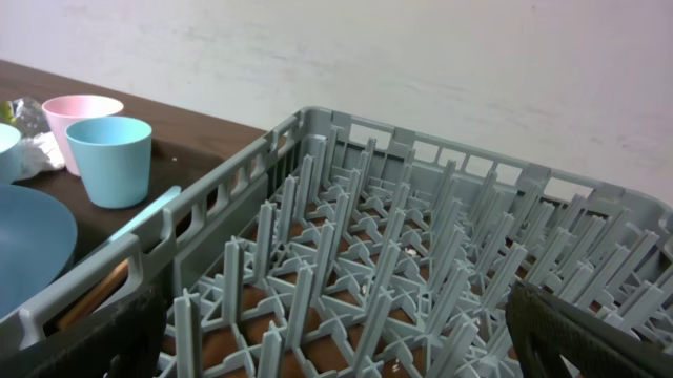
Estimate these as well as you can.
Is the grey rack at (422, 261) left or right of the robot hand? right
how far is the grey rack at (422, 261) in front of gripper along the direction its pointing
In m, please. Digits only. 0.234
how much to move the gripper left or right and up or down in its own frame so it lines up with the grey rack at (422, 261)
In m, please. right: 0.095 / down: 0.157
